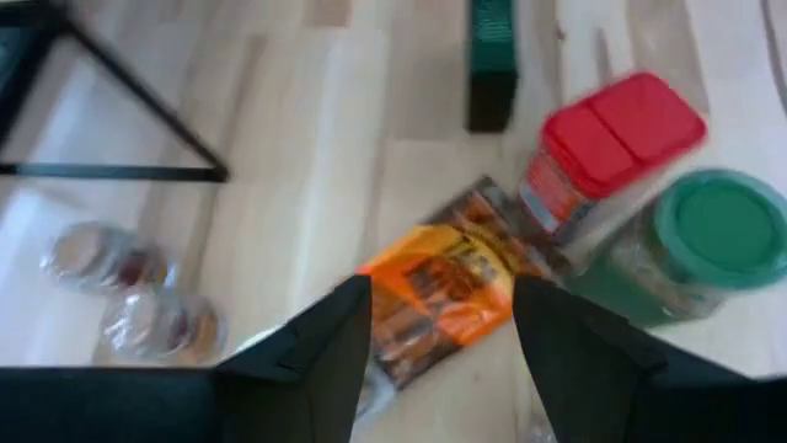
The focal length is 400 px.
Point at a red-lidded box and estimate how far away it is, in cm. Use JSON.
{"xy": [632, 127], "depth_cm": 17.9}
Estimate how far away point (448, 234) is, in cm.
24.8
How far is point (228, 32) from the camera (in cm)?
34.2
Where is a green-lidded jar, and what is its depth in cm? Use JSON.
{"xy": [697, 250], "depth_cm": 13.2}
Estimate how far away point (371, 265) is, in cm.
23.8
